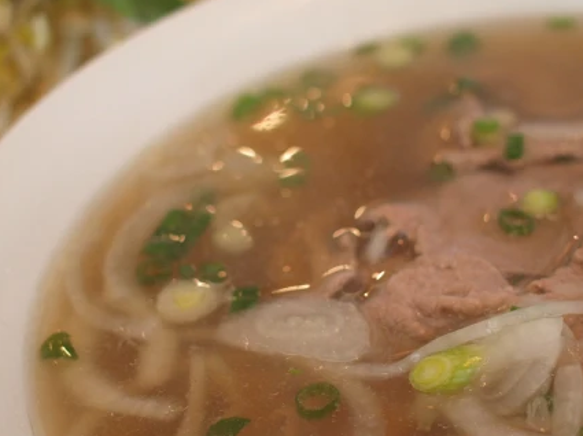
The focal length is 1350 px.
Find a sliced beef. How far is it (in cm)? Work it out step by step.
Location: (479, 220)
Endpoints: (361, 220), (580, 220)
Size in the image = 580 - 361 = 219 px
Actual size ≈ 4.5 cm
Distance from the camera = focal length * actual size / size in the image = 1350 * 4.5 / 219 = 27.7 cm
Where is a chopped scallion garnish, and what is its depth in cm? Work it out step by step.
Location: (446, 370)
Endpoints: (410, 384), (482, 355)
Size in the image = sqrt((482 - 410)^2 + (384 - 355)^2) = 78 px
Actual size ≈ 1.4 cm
Distance from the camera = focal length * actual size / size in the image = 1350 * 1.4 / 78 = 24.2 cm
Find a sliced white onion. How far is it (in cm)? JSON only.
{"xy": [476, 333], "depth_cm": 24.3}
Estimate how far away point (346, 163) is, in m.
0.30
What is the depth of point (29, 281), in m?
0.26
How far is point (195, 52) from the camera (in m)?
0.30
